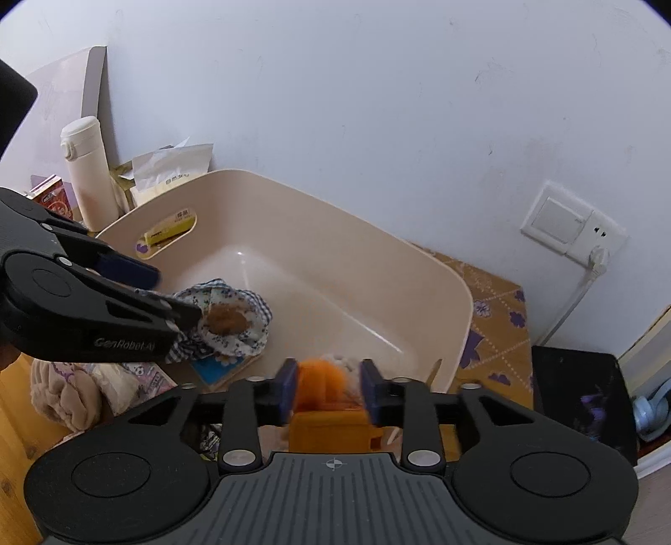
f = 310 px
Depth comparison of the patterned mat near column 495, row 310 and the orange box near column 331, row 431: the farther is the patterned mat.
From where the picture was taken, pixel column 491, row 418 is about 7.6 cm away.
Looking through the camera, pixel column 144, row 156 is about 31.2 cm away.
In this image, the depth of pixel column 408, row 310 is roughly 28.7 cm.
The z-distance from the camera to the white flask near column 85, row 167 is 29.5 cm.
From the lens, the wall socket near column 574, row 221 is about 33.3 cm away.
